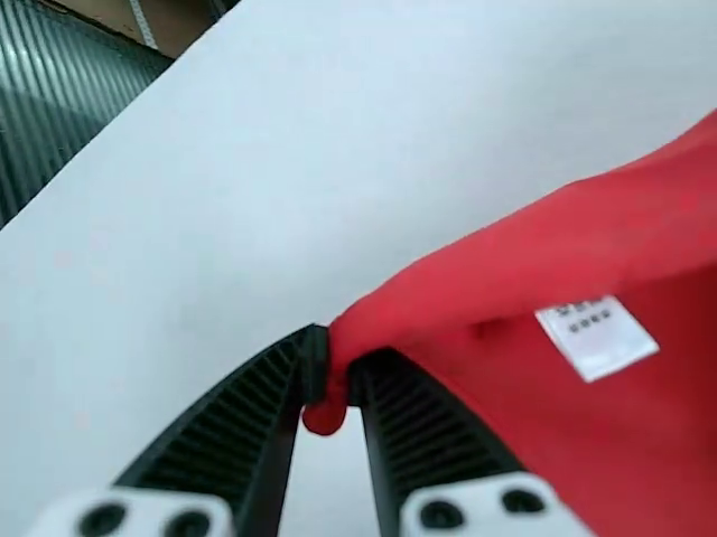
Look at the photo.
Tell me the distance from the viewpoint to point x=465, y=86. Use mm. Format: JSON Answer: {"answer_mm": 285}
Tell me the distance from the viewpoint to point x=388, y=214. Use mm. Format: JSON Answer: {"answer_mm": 297}
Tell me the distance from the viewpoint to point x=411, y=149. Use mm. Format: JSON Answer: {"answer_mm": 295}
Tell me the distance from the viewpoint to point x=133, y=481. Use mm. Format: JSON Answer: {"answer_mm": 79}
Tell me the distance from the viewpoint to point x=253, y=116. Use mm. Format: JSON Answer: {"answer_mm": 348}
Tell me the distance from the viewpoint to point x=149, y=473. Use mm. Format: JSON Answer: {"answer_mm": 81}
